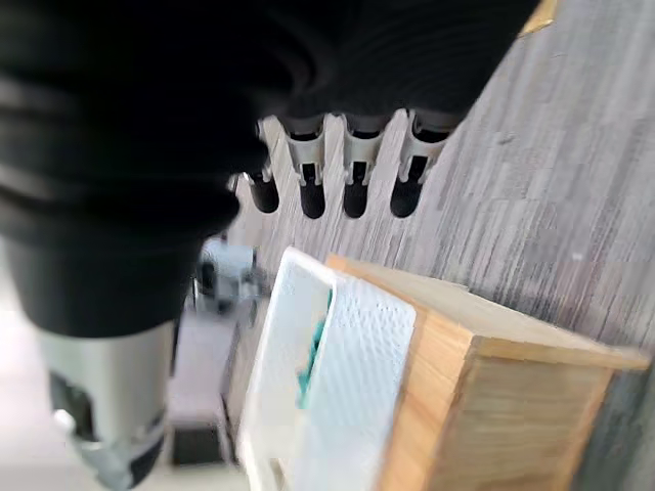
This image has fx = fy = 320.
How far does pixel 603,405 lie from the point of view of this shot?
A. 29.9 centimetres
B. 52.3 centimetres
B

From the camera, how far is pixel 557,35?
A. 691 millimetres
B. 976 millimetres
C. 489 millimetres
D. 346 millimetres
A

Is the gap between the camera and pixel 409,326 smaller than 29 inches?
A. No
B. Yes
B

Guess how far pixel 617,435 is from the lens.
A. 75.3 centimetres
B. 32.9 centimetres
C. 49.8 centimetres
C

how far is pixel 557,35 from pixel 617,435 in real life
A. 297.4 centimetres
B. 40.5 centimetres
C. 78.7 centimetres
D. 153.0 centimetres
C

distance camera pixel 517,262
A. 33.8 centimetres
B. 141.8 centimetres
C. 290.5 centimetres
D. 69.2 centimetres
D

